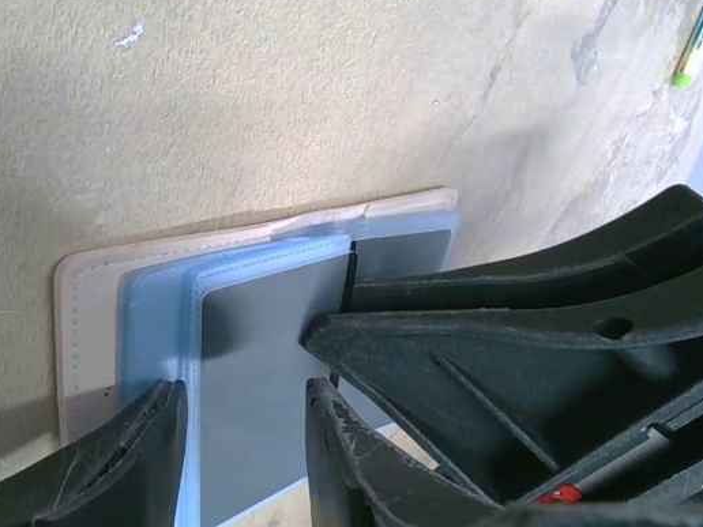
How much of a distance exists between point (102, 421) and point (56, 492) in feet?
0.250

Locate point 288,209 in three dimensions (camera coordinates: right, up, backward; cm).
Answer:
(-1.8, 1.5, -16.7)

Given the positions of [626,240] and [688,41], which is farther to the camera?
[688,41]

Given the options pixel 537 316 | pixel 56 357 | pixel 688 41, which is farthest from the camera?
pixel 688 41

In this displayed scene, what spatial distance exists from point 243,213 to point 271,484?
0.329 ft

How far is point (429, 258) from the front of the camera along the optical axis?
235 millimetres

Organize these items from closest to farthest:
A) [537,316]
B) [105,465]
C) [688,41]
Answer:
[105,465] → [537,316] → [688,41]

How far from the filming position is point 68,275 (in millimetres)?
119

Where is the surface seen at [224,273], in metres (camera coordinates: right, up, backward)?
(-0.033, -0.002, -0.149)

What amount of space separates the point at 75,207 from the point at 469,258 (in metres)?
0.197

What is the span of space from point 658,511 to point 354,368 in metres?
0.141

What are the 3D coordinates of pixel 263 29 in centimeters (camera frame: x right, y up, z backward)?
(-2.1, 5.4, -13.5)

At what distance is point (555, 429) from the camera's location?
174 millimetres

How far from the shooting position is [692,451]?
165mm

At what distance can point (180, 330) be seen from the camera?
0.146 meters

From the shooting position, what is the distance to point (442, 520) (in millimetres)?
67

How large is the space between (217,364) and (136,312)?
1.23 inches

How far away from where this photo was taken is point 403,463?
9.1cm

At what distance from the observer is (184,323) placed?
146 mm

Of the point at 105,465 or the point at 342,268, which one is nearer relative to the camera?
the point at 105,465

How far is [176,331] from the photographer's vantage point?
0.477 ft

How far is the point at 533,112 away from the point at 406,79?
0.101 metres
